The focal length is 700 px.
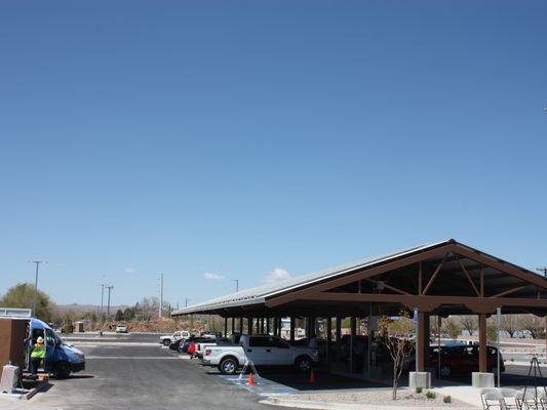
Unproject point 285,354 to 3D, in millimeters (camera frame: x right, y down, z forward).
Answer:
(574, 6960, 32405)

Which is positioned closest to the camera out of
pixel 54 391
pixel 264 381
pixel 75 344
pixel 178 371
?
pixel 54 391

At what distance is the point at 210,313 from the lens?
50.8m

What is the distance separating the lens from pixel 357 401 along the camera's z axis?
2087 cm

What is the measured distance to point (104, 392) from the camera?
23559 millimetres

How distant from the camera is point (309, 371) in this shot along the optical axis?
32683 millimetres

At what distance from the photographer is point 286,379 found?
2914 centimetres

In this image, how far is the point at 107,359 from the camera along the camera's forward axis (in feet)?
142

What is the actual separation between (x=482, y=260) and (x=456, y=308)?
915 centimetres

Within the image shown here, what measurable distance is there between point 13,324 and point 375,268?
1238 cm

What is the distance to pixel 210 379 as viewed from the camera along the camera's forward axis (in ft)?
93.7

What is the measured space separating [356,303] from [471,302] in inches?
248

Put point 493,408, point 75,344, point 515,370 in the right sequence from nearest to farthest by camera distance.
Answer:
point 493,408
point 515,370
point 75,344

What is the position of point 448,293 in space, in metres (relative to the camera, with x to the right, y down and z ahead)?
(8.41, 4.26, 33.32)

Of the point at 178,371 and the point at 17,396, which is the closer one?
the point at 17,396

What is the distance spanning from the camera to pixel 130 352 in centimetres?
5349

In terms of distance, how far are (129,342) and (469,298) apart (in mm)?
54432

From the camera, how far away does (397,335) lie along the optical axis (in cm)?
2579

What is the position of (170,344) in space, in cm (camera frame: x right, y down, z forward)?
(-840, 1147, 5696)

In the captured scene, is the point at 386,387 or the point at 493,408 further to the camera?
the point at 386,387

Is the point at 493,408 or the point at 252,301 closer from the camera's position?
the point at 493,408

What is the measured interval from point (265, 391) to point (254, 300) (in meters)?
3.17

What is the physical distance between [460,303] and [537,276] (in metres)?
3.03
